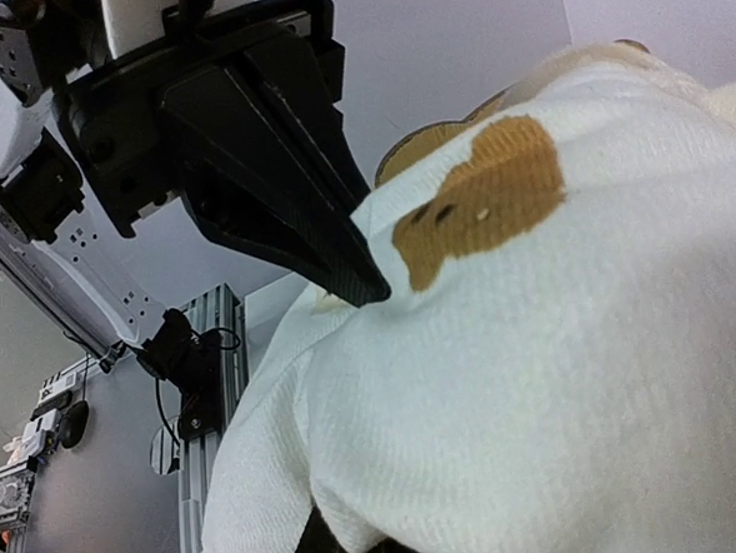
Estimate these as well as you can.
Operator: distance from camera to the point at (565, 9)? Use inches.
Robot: 23.2 inches
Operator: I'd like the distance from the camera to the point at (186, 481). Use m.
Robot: 0.495 meters
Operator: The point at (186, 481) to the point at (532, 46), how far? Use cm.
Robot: 85.4 centimeters
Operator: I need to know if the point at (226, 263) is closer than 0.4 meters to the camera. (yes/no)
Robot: no
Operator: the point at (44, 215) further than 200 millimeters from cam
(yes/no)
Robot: yes
